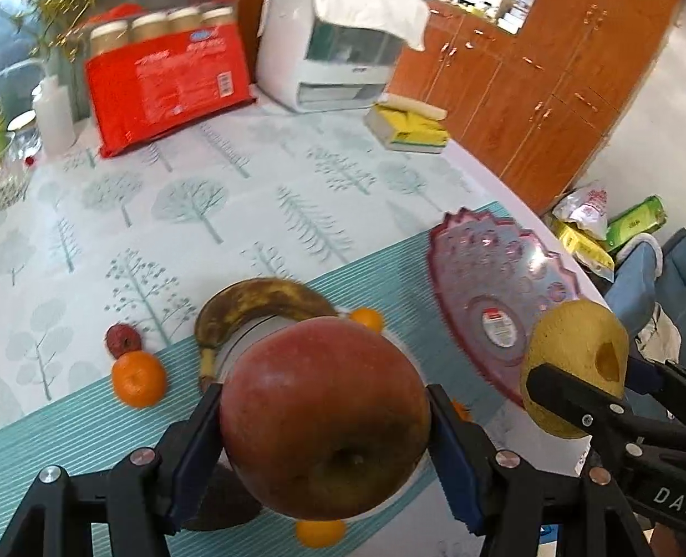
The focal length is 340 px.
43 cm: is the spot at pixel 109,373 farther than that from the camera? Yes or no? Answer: no
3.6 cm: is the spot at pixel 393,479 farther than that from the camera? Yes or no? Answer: yes
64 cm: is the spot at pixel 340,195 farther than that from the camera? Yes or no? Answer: no
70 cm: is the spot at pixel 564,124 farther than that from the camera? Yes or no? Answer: yes
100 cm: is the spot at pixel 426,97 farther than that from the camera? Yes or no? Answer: yes
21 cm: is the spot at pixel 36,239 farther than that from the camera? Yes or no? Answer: yes
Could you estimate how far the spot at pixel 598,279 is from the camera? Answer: approximately 131.9 cm
